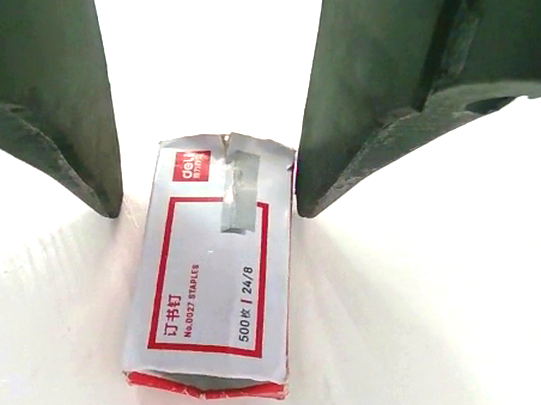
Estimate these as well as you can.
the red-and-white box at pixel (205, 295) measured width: 3.7 centimeters
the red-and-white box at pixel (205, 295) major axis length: 7.1 centimeters
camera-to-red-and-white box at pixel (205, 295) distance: 12.4 centimeters
